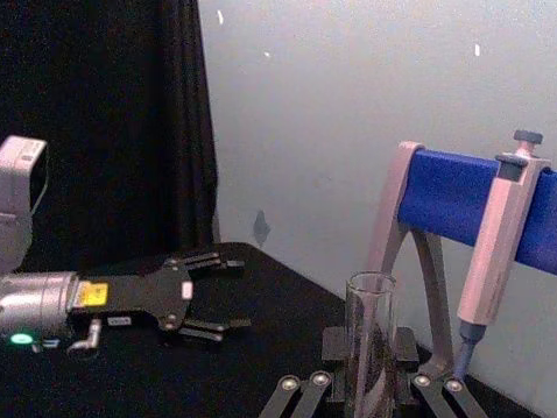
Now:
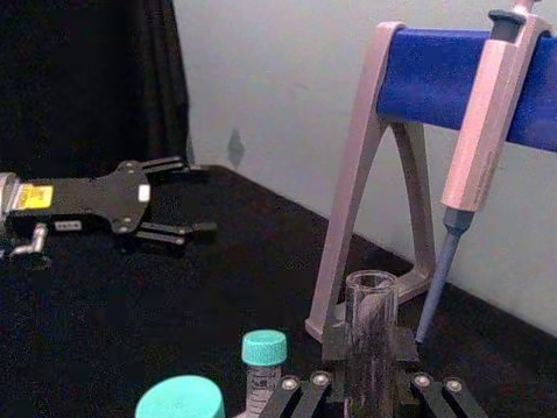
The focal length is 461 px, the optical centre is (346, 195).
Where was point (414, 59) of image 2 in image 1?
[432, 178]
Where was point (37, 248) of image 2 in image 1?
[93, 343]
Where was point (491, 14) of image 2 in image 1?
[497, 157]
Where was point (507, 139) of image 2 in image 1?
[515, 259]
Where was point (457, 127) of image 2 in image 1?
[471, 244]
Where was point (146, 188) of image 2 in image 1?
[188, 285]
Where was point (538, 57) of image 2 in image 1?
[541, 191]
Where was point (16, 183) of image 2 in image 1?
[76, 281]
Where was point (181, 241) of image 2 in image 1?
[219, 338]
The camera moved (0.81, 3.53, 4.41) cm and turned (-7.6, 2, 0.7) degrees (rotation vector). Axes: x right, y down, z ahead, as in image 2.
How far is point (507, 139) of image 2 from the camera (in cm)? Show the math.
Same point in image 1: (515, 259)
Lens distortion: small
With the camera's turn undone = (515, 259) rotated by (7.6, -2, -0.7) degrees = (496, 195)
Disparity in y = 195 - 139 = 56 px
Pixels from centre = 195 - 195 = 0 px
Depth = (focal length · move down - pixels from centre · move ahead) / disparity = (461 · 3.53 - 0 · 4.41) / 56 = (1627.33 - 0) / 56 = 1627.33 / 56 = 29.1 cm
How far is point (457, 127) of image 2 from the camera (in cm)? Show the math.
Same point in image 1: (471, 244)
Lens distortion: small
With the camera's turn undone = (471, 244) rotated by (7.6, -2, -0.7) degrees = (453, 181)
Disparity in y = 181 - 127 = 54 px
Pixels from centre = 181 - 195 = -14 px
Depth = (focal length · move down - pixels from centre · move ahead) / disparity = (461 · 3.53 - (-14) · 4.41) / 54 = (1627.33 - (-61.74)) / 54 = 1689.07 / 54 = 31.3 cm
